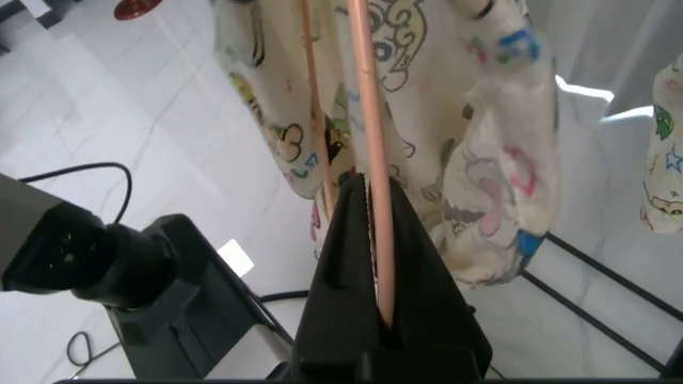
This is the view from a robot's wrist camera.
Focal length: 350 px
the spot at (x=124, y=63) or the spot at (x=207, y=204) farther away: the spot at (x=124, y=63)
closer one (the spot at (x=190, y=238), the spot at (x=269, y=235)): the spot at (x=190, y=238)
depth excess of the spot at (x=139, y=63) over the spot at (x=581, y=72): 84 cm
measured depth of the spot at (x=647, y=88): 107 cm
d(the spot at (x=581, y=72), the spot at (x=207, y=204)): 148 cm
